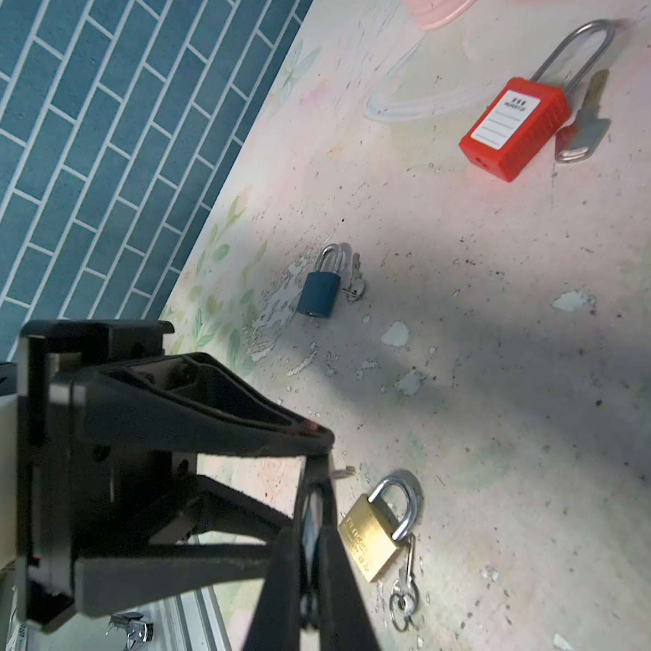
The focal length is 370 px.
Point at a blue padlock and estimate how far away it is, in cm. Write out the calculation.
Position in the image: (322, 282)
Edges: (311, 315), (336, 244)
Apparent size = √((336 - 311)² + (315 - 244)²) = 75 px
Real size ≈ 6.6 cm
Distance = focal length · real size / apparent size = 370 · 6.6 / 75 = 32.6 cm
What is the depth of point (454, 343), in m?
0.22
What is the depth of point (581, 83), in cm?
21.5
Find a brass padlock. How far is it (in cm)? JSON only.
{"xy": [370, 538], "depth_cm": 21.2}
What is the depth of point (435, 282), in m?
0.25
